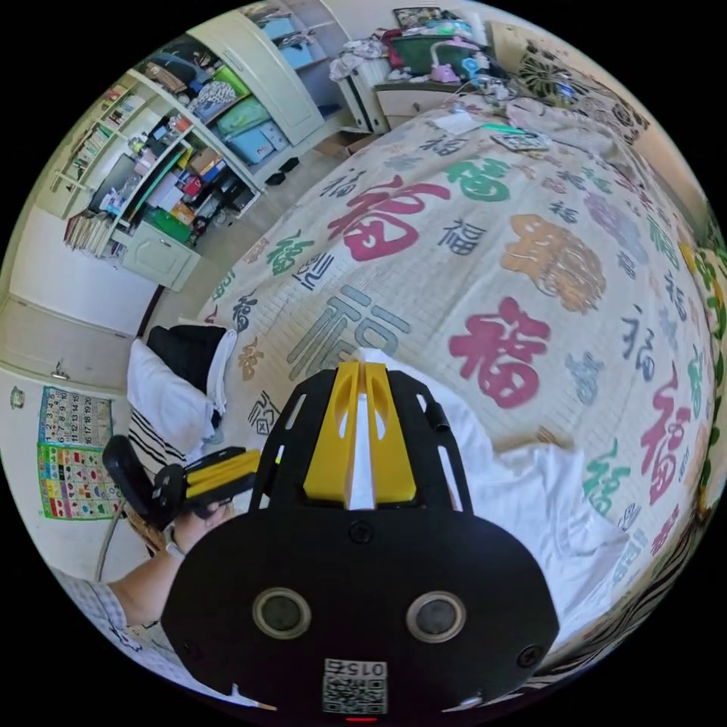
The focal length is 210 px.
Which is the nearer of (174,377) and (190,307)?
(174,377)

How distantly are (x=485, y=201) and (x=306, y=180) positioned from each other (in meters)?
1.640

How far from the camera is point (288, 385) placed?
1.099ft

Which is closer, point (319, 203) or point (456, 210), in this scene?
point (456, 210)

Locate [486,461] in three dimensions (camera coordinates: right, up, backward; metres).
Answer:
(0.147, -0.112, -0.218)

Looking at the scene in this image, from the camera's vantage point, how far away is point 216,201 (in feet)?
5.009

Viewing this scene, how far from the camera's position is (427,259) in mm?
301

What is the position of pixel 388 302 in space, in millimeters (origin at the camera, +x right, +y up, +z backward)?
(36, 98, -309)

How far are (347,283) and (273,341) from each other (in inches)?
6.53

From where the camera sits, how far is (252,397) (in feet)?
1.168

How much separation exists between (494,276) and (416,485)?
0.320 meters

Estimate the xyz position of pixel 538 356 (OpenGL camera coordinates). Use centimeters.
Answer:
(23.4, 1.6, -23.0)

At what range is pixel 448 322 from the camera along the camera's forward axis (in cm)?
27.7

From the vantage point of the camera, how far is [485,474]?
0.705 feet

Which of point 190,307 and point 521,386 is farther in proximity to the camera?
point 190,307

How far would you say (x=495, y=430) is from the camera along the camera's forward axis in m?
0.235

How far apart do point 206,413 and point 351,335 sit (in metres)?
0.324

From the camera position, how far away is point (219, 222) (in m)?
1.611

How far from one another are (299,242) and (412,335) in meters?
0.341

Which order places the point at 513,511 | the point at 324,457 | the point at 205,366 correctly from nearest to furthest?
1. the point at 324,457
2. the point at 513,511
3. the point at 205,366

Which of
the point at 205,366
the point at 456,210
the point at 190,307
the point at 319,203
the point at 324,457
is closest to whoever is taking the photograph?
the point at 324,457

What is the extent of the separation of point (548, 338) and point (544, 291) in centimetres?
7.4

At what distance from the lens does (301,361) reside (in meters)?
0.336
